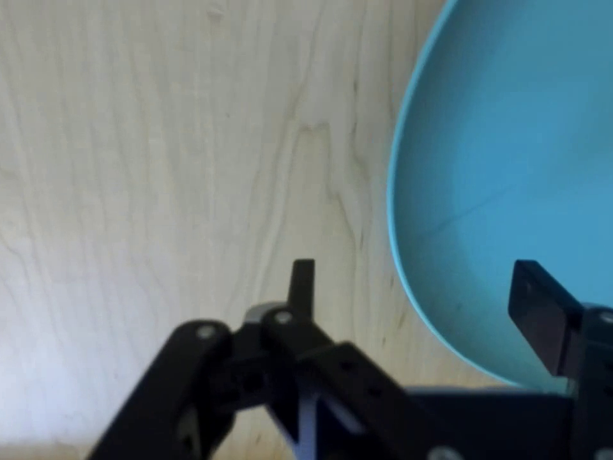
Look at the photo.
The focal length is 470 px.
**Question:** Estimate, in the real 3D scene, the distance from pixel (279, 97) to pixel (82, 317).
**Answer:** roughly 13.6 cm

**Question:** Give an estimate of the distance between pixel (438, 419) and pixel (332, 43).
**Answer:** roughly 14.0 cm

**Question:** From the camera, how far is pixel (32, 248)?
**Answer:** roughly 20.6 cm

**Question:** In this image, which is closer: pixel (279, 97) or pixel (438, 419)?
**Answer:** pixel (438, 419)

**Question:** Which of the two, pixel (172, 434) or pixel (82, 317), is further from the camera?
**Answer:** pixel (82, 317)

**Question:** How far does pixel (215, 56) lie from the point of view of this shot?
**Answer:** roughly 17.6 cm

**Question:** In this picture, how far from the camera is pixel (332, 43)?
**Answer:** roughly 17.6 cm

